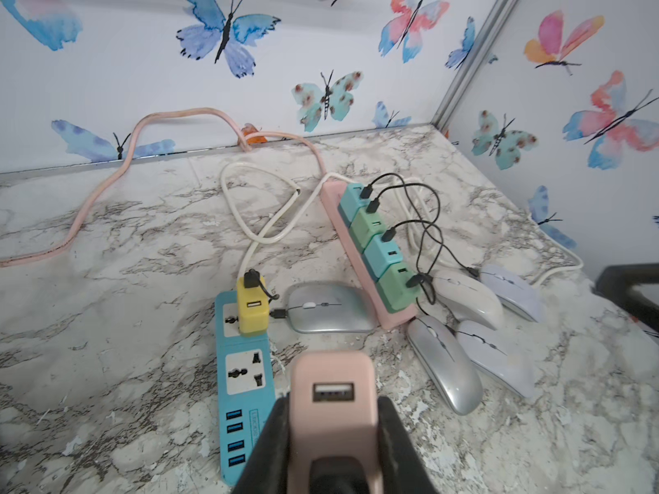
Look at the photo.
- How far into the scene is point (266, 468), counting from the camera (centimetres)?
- Point (266, 468) sits about 6.3 centimetres away.
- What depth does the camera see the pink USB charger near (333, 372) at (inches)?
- It's 3.2 inches away.
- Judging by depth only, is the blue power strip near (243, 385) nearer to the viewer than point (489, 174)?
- yes
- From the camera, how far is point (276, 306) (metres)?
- Approximately 0.333 metres.
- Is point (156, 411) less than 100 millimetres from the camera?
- no
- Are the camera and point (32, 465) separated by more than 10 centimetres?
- yes
